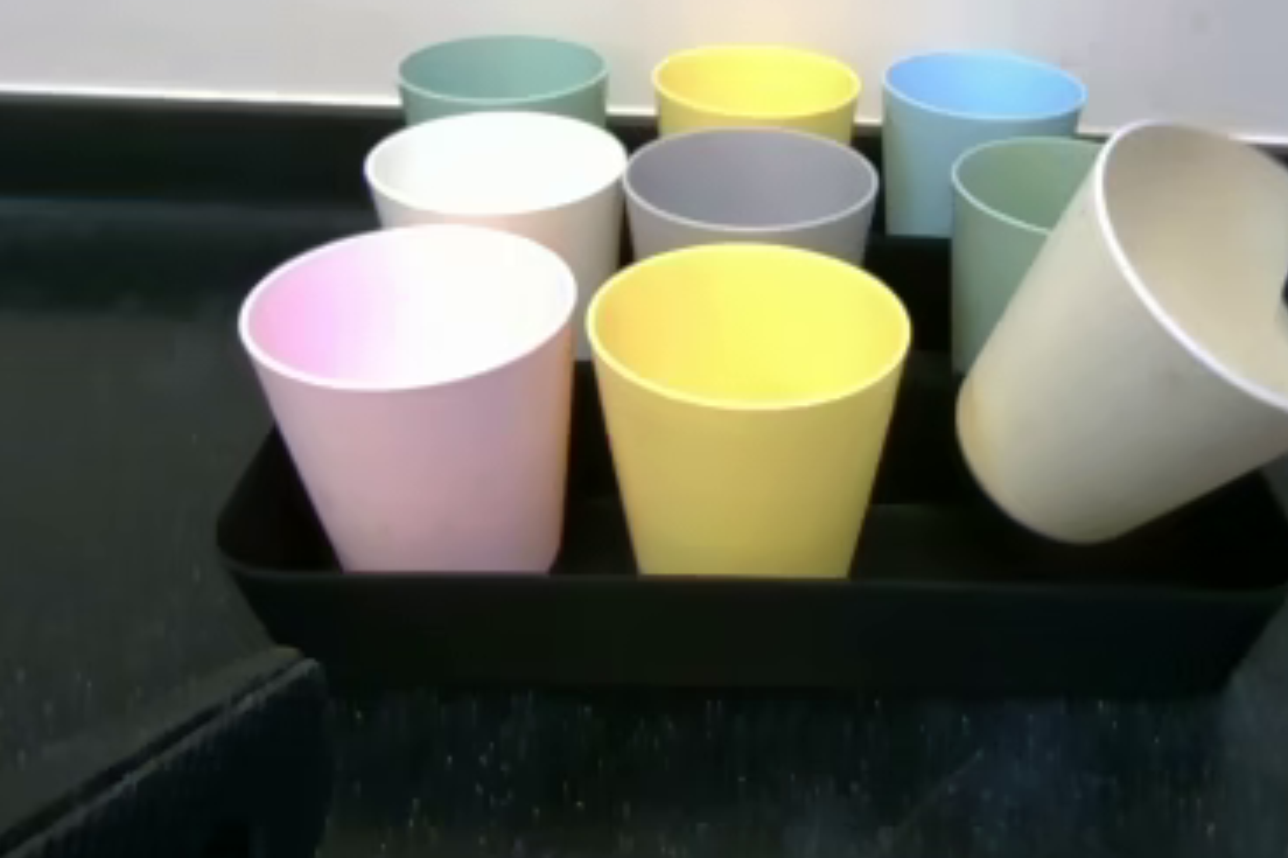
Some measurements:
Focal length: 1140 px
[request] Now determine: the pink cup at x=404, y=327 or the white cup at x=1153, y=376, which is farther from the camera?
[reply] The pink cup is deeper.
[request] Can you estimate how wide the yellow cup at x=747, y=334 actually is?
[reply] Approximately 63 mm.
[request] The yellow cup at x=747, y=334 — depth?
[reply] Close to 293 mm.
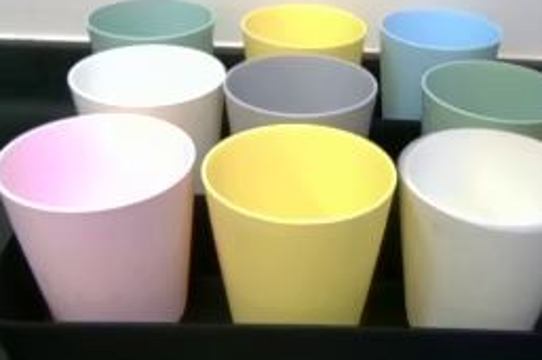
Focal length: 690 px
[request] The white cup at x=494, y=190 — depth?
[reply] Close to 294 mm.
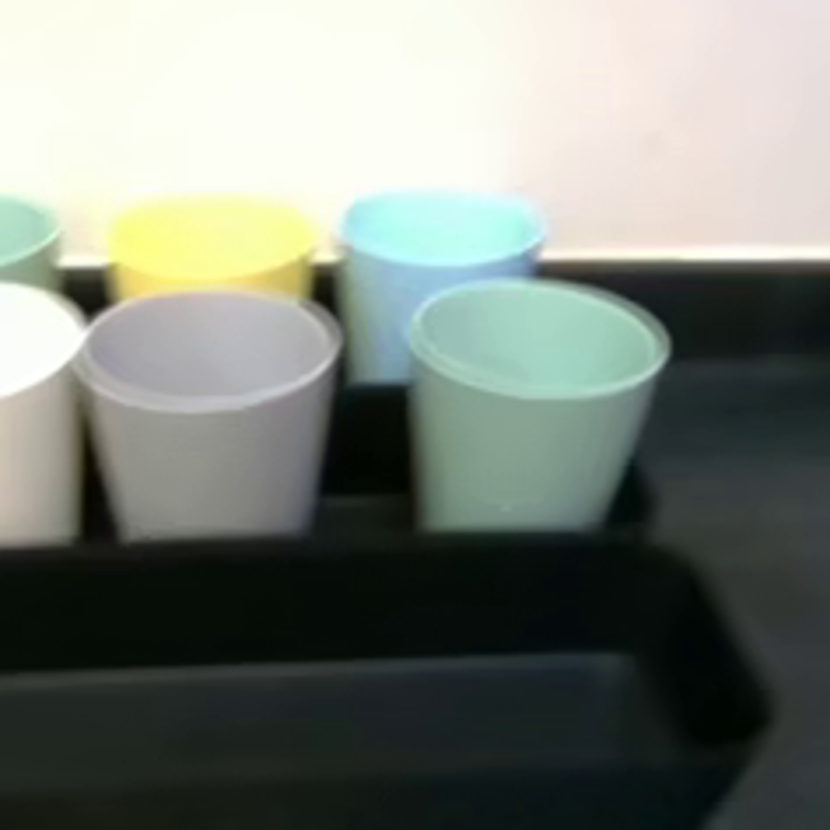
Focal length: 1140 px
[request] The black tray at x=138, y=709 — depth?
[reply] Close to 328 mm.
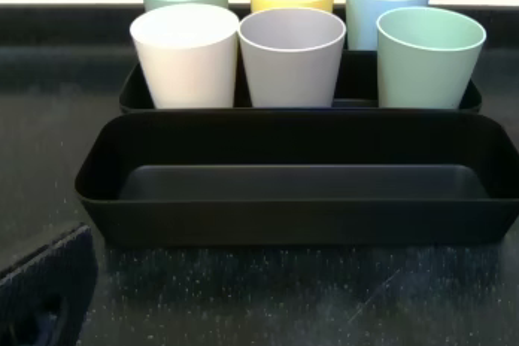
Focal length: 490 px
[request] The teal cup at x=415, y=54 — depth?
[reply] Close to 314 mm.
